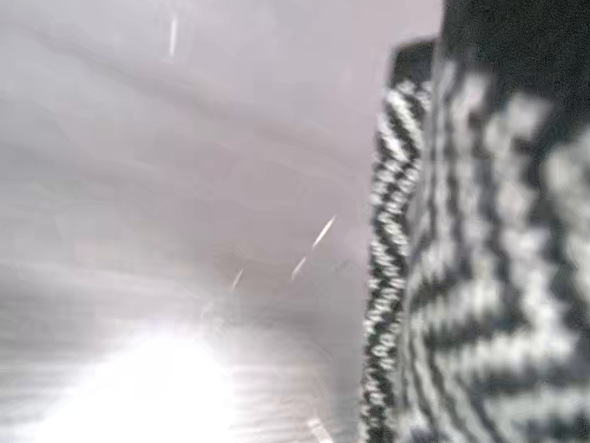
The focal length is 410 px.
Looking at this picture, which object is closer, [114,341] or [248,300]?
[114,341]

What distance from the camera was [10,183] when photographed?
132mm

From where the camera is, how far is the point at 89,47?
0.461ft

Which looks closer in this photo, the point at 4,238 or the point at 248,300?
the point at 4,238

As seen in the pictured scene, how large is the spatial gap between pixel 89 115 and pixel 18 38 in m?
0.022

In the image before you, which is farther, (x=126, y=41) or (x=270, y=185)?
(x=270, y=185)

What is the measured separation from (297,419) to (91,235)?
4.02 inches

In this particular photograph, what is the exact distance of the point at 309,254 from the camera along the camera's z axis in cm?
17.6

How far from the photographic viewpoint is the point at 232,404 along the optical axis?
0.527ft

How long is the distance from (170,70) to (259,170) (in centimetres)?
4.1

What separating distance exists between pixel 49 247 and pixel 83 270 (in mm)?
10

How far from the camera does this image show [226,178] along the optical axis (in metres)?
0.159

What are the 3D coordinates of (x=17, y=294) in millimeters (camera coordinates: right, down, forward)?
(-75, 20, 132)

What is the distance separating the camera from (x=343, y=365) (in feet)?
0.604

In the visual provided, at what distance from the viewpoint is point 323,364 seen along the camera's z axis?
7.06 inches

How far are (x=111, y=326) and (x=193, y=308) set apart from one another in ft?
0.082

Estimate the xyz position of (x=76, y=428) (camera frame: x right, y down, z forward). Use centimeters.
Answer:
(-6.5, 6.0, 13.8)

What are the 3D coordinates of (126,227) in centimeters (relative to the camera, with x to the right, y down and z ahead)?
(-5.1, 0.3, 14.5)

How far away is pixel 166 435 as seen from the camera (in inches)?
5.90

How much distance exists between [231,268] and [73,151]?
57 millimetres

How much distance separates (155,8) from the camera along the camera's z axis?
0.148 metres
